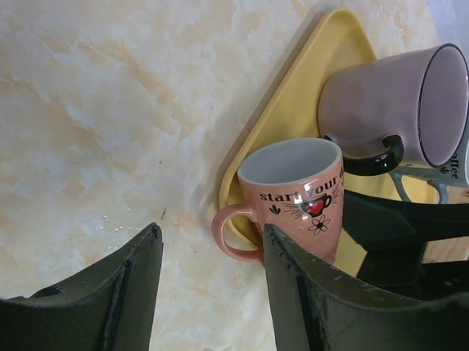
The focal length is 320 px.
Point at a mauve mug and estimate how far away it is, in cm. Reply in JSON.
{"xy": [393, 110], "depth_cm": 21.7}
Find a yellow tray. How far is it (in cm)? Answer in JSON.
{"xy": [339, 43], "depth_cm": 28.4}
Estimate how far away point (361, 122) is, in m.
0.237
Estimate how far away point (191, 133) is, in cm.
21.5
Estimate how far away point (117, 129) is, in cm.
18.7
